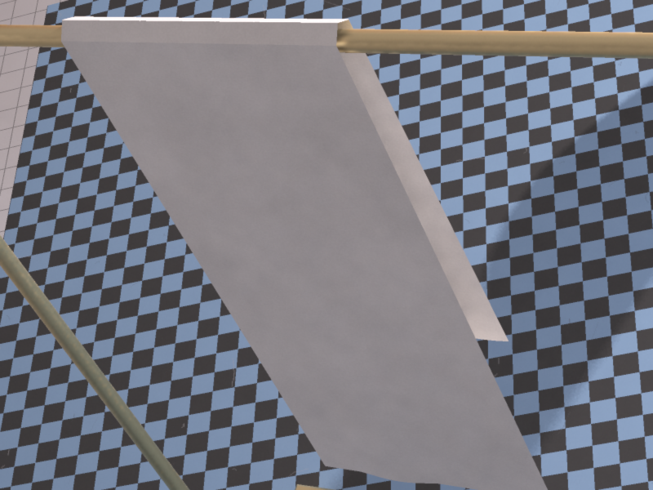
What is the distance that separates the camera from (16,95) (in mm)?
2687

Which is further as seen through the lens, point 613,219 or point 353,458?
point 613,219

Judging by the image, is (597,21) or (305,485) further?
(597,21)

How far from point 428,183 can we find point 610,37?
0.425ft

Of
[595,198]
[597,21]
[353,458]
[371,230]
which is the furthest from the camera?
[597,21]

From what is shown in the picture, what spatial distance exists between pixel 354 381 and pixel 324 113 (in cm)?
17.4

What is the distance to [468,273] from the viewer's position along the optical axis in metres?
0.769

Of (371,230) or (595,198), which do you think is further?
(595,198)

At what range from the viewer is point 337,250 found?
758mm

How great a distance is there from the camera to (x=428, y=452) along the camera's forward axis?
2.821 ft

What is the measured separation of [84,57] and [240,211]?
8.8cm

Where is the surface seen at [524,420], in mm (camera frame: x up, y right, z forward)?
(-100, 113, 1133)

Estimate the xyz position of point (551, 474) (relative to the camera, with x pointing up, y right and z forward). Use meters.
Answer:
(-0.127, 0.125, 1.103)

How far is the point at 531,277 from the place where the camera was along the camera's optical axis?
119.8 cm

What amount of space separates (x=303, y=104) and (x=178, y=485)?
36.1 cm

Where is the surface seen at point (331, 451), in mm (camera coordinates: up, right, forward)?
(-93, 2, 894)

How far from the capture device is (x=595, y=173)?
4.045 ft

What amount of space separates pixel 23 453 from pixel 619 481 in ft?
1.282

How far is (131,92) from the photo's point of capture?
0.725 m

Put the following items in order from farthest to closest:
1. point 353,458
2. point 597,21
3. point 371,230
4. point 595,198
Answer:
point 597,21, point 595,198, point 353,458, point 371,230

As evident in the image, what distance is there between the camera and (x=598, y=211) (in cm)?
121.2

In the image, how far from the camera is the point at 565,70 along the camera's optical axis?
129.9cm

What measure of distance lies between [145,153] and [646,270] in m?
0.492
